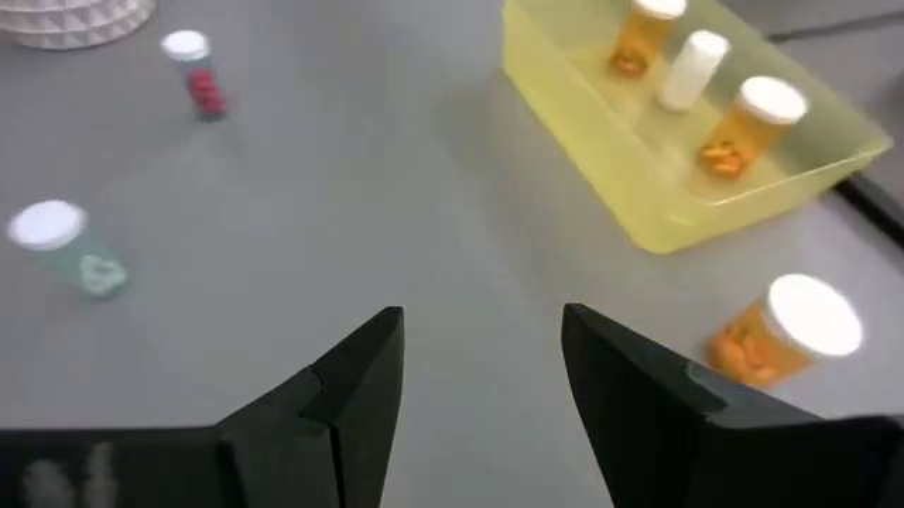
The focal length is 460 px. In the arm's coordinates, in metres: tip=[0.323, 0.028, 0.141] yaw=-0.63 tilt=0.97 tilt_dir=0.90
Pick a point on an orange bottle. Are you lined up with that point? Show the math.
Orange bottle: at (784, 332)
Going straight down, the gripper lands at: (451, 456)
Error right in the image ~ 0.161 m
Error up in the image ~ 0.048 m
Image right, in the arm's axes = (cos(yaw), sin(yaw)) = (cos(-0.63), sin(-0.63)) = (0.808, -0.589)
Image up, in the arm's axes = (-sin(yaw), cos(yaw)) = (0.589, 0.808)
Move = error right * image right + error up * image up = 0.161 * (0.808, -0.589) + 0.048 * (0.589, 0.808) = (0.158, -0.056) m
New position = tip + move = (0.323, 0.028) + (0.158, -0.056) = (0.481, -0.028) m
Distance to move = sqrt(0.158**2 + (-0.056)**2) = 0.168 m
Lined up (within 0.02 m)? 0.168 >= 0.02, so no
